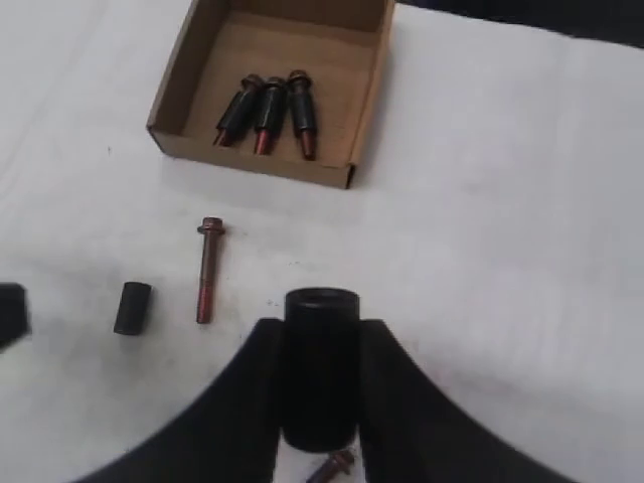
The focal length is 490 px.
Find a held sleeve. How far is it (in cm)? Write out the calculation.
Position in the image: (320, 367)
Edges: (317, 453), (319, 288)
Apparent size = √((319 - 317)² + (453 - 288)²) = 165 px
Actual size ≈ 3.6 cm
Depth = focal length × actual size / apparent size = 490 × 3.6 / 165 = 10.7 cm
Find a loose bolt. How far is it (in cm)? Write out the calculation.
Position in the image: (206, 273)
Edges: (210, 322), (211, 217)
Apparent size = √((211 - 210)² + (322 - 217)²) = 105 px
Actual size ≈ 7.4 cm
Depth = focal length × actual size / apparent size = 490 × 7.4 / 105 = 34.5 cm
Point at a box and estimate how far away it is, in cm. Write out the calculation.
Position in the image: (367, 101)
Edges: (169, 57), (377, 96)
Apparent size = √((377 - 169)² + (96 - 57)²) = 212 px
Actual size ≈ 15.9 cm
Depth = focal length × actual size / apparent size = 490 × 15.9 / 212 = 36.8 cm
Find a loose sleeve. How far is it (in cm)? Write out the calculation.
Position in the image: (132, 309)
Edges: (127, 334), (139, 282)
Apparent size = √((139 - 127)² + (334 - 282)²) = 53 px
Actual size ≈ 3.5 cm
Depth = focal length × actual size / apparent size = 490 × 3.5 / 53 = 32.4 cm
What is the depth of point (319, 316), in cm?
10.6
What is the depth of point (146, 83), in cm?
41.4
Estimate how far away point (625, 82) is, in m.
0.413
